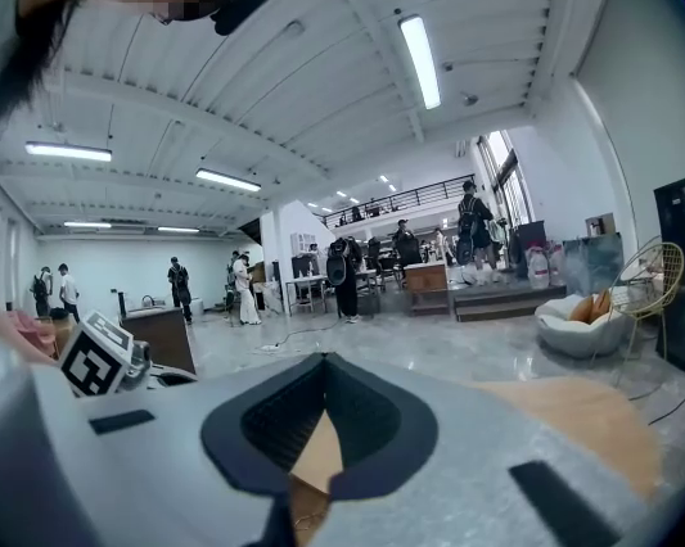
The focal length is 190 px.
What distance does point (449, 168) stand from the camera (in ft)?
15.848

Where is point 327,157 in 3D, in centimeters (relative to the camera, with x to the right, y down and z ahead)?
(-24.9, -207.2, 309.4)

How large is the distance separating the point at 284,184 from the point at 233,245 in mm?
3259

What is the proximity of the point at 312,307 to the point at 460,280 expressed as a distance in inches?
118.03

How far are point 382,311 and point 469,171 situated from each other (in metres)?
4.812

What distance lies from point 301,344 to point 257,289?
7.826 feet

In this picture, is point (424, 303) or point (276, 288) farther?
point (276, 288)

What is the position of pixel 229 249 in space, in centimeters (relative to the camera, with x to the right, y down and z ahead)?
(-369.2, -74.2, 568.2)

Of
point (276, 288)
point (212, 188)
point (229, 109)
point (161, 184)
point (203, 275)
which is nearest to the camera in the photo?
point (229, 109)

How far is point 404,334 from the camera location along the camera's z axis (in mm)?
2293

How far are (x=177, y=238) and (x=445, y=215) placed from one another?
7968 mm

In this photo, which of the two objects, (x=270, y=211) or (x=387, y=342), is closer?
(x=387, y=342)

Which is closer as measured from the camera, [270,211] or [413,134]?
[413,134]

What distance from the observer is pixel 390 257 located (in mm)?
4085

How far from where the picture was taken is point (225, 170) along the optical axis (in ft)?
8.979

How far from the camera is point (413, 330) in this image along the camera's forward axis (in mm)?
2377

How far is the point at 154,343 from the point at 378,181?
578.8cm

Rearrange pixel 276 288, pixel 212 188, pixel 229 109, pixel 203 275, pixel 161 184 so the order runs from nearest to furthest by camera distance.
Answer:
pixel 229 109 < pixel 161 184 < pixel 212 188 < pixel 276 288 < pixel 203 275

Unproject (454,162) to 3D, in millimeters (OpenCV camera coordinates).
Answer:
(3305, -3134, 4730)

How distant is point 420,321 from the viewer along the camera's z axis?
2653 mm

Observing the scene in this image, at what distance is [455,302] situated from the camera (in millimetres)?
2640

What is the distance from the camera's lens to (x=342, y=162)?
335.8 cm

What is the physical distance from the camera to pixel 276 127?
6.841 ft
